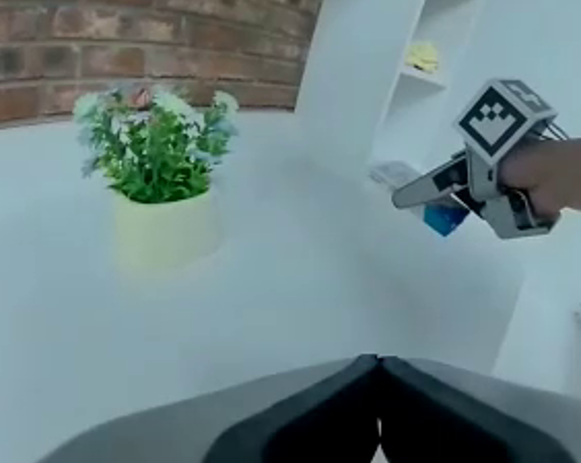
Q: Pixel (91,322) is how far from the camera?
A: 11.0 inches
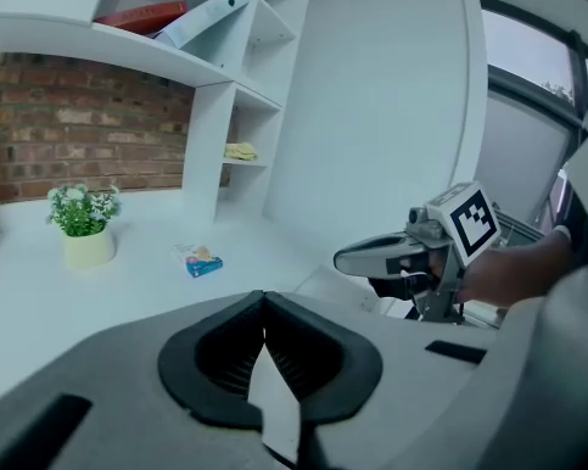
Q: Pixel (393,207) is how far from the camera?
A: 33.4 inches
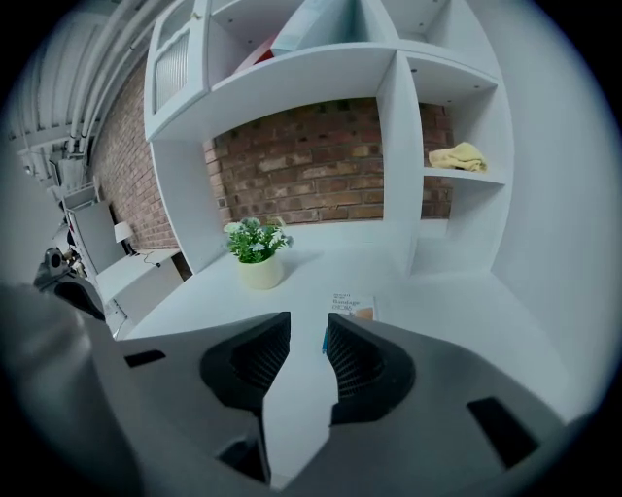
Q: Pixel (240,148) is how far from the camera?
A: 21.3 inches
